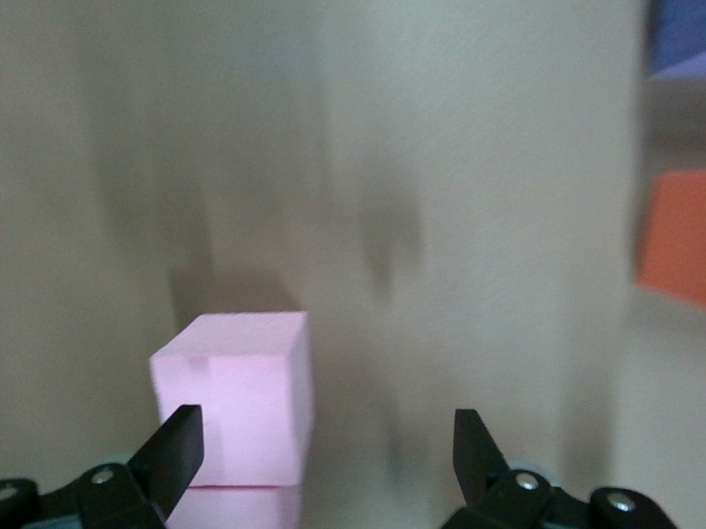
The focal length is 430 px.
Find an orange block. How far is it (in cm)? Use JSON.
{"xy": [673, 259], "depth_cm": 20.4}
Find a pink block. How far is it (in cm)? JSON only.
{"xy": [241, 366], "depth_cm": 17.7}
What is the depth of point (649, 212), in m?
0.222
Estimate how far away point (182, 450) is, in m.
0.133
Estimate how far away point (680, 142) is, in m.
0.216
